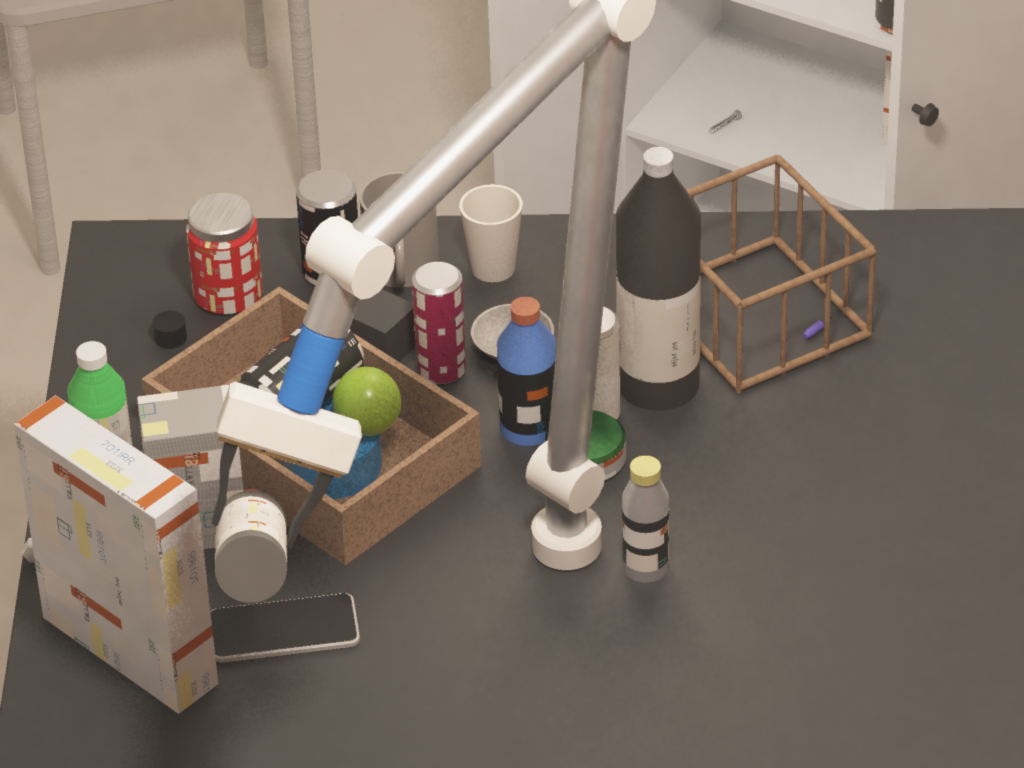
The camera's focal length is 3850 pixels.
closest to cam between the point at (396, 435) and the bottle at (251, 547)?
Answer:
Between the point at (396, 435) and the bottle at (251, 547), the one that comes first in depth is the bottle at (251, 547).
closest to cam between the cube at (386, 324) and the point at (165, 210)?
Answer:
Between the cube at (386, 324) and the point at (165, 210), the one that comes first in depth is the cube at (386, 324).
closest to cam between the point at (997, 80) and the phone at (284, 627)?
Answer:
Between the point at (997, 80) and the phone at (284, 627), the one that comes first in depth is the phone at (284, 627).
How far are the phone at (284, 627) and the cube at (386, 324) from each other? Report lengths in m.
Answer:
distance from the phone at (284, 627) to the cube at (386, 324) is roughly 0.42 m
